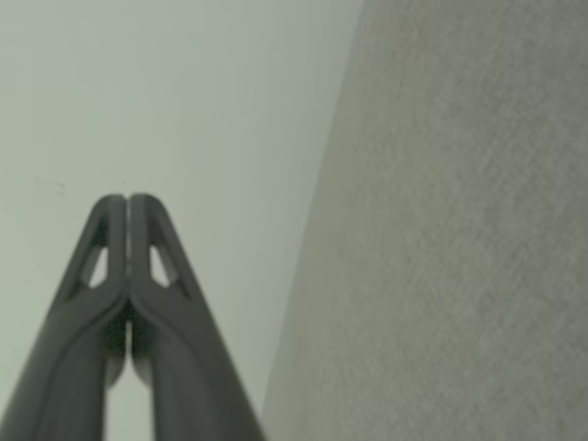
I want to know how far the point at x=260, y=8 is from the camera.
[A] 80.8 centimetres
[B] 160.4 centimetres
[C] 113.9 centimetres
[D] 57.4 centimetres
[D]
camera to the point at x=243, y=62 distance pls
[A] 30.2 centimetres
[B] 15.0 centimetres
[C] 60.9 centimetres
[C]
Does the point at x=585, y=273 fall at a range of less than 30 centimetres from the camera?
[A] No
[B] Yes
[B]
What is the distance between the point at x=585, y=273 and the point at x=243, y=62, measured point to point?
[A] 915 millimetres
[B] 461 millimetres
[B]
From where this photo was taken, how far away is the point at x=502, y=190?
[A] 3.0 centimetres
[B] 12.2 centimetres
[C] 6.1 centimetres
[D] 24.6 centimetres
[D]
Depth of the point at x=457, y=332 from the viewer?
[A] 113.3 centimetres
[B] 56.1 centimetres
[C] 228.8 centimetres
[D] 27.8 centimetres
[D]
